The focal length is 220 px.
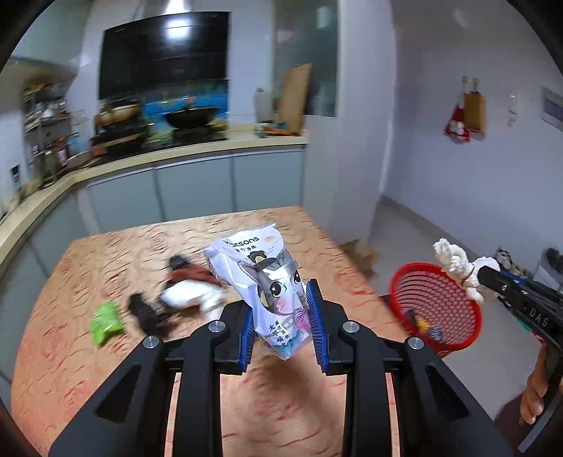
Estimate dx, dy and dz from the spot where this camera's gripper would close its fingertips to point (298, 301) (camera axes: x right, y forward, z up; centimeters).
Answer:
(0.9, -2.9, 0.2)

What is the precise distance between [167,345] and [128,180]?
0.993 m

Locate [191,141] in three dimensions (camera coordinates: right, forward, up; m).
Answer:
(-0.437, 0.926, 0.448)

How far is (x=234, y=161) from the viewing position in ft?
3.141

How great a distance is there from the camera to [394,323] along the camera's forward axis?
25.6 centimetres

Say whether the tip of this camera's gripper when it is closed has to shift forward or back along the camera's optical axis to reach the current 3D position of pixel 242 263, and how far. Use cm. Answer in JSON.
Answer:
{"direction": "back", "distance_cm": 2.8}

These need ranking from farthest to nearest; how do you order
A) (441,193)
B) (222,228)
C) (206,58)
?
(441,193) → (206,58) → (222,228)

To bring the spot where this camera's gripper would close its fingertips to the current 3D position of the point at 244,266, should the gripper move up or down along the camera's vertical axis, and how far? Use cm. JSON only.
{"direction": "up", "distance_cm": 1.9}

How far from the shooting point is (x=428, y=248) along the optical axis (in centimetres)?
157.0

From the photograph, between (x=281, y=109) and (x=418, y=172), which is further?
(x=418, y=172)

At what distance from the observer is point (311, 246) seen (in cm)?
41.1

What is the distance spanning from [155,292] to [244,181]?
81.3 cm

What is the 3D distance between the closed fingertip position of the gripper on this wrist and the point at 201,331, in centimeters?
6.5

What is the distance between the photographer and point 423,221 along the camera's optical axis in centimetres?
184.3

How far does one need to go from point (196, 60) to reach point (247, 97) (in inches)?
18.12

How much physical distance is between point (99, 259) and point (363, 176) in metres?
1.059

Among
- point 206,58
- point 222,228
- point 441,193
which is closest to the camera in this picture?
point 222,228

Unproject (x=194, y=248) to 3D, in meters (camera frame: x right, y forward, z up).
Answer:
(-0.168, 0.396, -0.028)

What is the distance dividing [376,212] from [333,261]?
77.36 inches

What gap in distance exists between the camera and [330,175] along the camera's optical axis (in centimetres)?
94.6

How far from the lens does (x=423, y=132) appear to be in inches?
62.53

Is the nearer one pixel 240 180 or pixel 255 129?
pixel 240 180

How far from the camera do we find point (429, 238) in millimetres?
1693

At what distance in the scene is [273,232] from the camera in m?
0.123

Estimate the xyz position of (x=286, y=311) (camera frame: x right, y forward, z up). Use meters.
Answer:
(0.003, 0.096, -0.036)

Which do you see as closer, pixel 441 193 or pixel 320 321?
pixel 320 321

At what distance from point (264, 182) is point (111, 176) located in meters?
0.764
